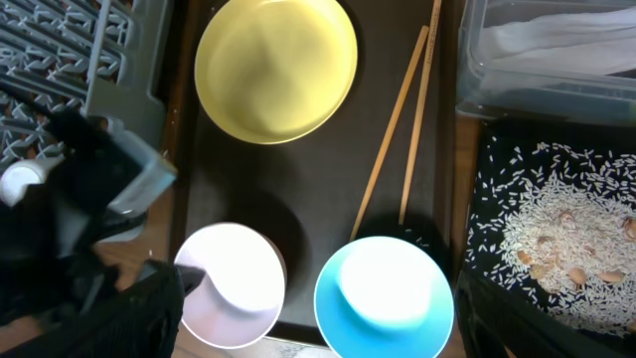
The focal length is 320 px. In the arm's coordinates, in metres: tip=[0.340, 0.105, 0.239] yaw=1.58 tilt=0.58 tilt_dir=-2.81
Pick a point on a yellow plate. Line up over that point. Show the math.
Yellow plate: pixel (276, 53)
Spot straight below the gripper: (360, 242)
Gap right in the image ≈ -0.096 m
Gap up in the image ≈ 0.208 m
Image right, in the arm's axes = (cos(yaw), sin(yaw)) = (cos(1.58), sin(1.58)) = (-0.009, 1.000)
Image up, in the arm's axes = (-sin(yaw), cos(yaw)) = (-1.000, -0.009)
Move = gap right × image right + gap up × image up = -0.096 × (-0.009, 1.000) + 0.208 × (-1.000, -0.009) = (-0.207, -0.098) m
Target = tip + move = (0.340, 0.105) + (-0.207, -0.098) = (0.133, 0.007) m
Length of the move = √((-0.207)² + (-0.098)²) = 0.229 m
Lined up before moving (within 0.02 m)? 0.229 ≥ 0.02, so no
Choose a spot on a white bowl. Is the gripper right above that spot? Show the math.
White bowl: pixel (233, 306)
Spot straight below the gripper: (360, 242)
Gap right in the image ≈ -0.144 m
Gap up in the image ≈ -0.077 m
Image right, in the arm's axes = (cos(yaw), sin(yaw)) = (cos(1.58), sin(1.58)) = (-0.009, 1.000)
Image up, in the arm's axes = (-sin(yaw), cos(yaw)) = (-1.000, -0.009)
Move = gap right × image right + gap up × image up = -0.144 × (-0.009, 1.000) + (-0.077) × (-1.000, -0.009) = (0.078, -0.143) m
Target = tip + move = (0.340, 0.105) + (0.078, -0.143) = (0.418, -0.038) m
Length of the move = √(0.078² + (-0.143)²) = 0.163 m
Lined up (within 0.02 m)? 0.163 ≥ 0.02, so no
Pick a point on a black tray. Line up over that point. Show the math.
Black tray: pixel (283, 188)
Spot straight below the gripper: (360, 242)
Gap right in the image ≈ -0.087 m
Gap up in the image ≈ 0.053 m
Image right, in the arm's axes = (cos(yaw), sin(yaw)) = (cos(1.58), sin(1.58)) = (-0.009, 1.000)
Image up, in the arm's axes = (-sin(yaw), cos(yaw)) = (-1.000, -0.009)
Move = gap right × image right + gap up × image up = -0.087 × (-0.009, 1.000) + 0.053 × (-1.000, -0.009) = (-0.052, -0.087) m
Target = tip + move = (0.340, 0.105) + (-0.052, -0.087) = (0.288, 0.018) m
Length of the move = √((-0.052)² + (-0.087)²) = 0.101 m
Lined up before moving (within 0.02 m)? 0.101 ≥ 0.02, so no
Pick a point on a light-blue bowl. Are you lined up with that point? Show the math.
Light-blue bowl: pixel (356, 339)
Spot straight below the gripper: (360, 242)
Gap right in the image ≈ -0.007 m
Gap up in the image ≈ -0.092 m
Image right, in the arm's axes = (cos(yaw), sin(yaw)) = (cos(1.58), sin(1.58)) = (-0.009, 1.000)
Image up, in the arm's axes = (-sin(yaw), cos(yaw)) = (-1.000, -0.009)
Move = gap right × image right + gap up × image up = -0.007 × (-0.009, 1.000) + (-0.092) × (-1.000, -0.009) = (0.092, -0.006) m
Target = tip + move = (0.340, 0.105) + (0.092, -0.006) = (0.432, 0.099) m
Length of the move = √(0.092² + (-0.006)²) = 0.092 m
Lined up (within 0.02 m)? 0.092 ≥ 0.02, so no
